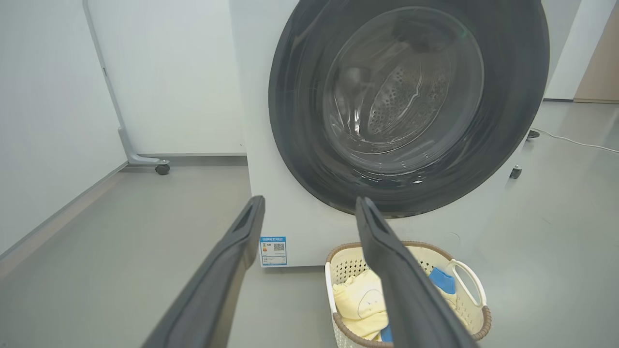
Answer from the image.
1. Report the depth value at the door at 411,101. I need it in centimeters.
Looks like 48.8 cm.
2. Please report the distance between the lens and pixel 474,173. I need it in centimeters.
The camera is 46.5 cm from pixel 474,173.
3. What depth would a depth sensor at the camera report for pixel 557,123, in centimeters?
About 190.7 cm from the camera.
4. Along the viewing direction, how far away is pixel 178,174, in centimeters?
The camera is 114.7 cm from pixel 178,174.
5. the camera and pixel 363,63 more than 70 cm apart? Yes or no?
No.
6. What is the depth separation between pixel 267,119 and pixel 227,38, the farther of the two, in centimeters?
49.8 cm farther.
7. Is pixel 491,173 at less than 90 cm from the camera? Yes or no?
Yes.
